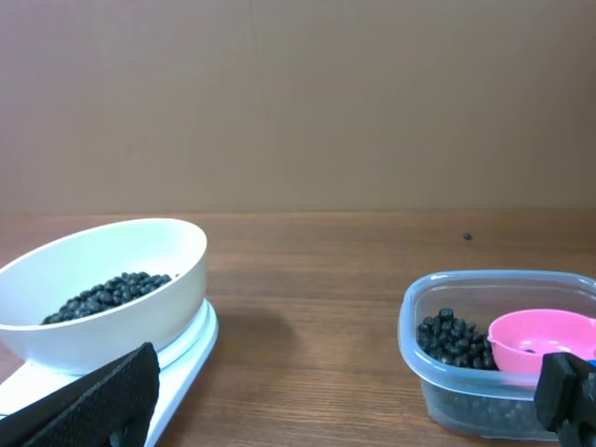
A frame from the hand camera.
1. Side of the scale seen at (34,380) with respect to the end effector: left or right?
left
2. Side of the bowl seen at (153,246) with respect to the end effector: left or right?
left
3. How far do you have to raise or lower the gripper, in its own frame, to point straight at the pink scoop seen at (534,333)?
12.9 cm down
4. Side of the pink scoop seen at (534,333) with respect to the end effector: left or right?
right
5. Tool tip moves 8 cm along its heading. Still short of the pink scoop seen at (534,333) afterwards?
yep
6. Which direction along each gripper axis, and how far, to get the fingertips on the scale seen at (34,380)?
26.1 cm left, 18.0 cm down, 16.7 cm forward
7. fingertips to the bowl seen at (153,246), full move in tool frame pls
20.4 cm left, 11.8 cm down, 28.3 cm forward
